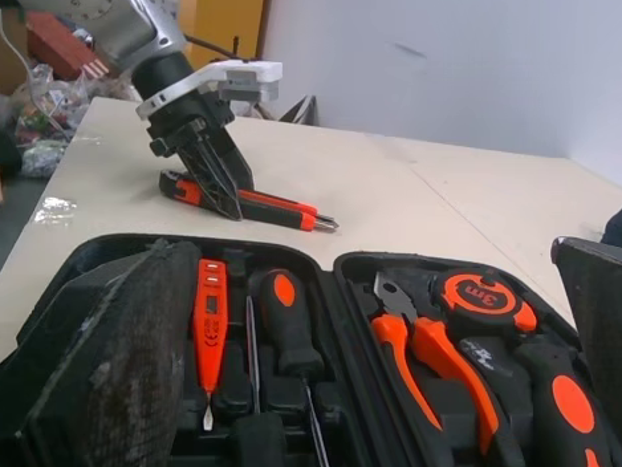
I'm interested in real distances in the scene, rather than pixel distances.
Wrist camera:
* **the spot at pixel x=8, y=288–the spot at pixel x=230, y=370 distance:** 0.145 m.
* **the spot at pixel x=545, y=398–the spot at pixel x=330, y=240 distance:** 0.209 m.
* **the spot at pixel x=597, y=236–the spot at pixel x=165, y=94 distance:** 0.477 m.
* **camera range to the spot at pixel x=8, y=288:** 0.296 m.
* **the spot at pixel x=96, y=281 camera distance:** 0.074 m.
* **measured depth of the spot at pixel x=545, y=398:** 0.249 m.
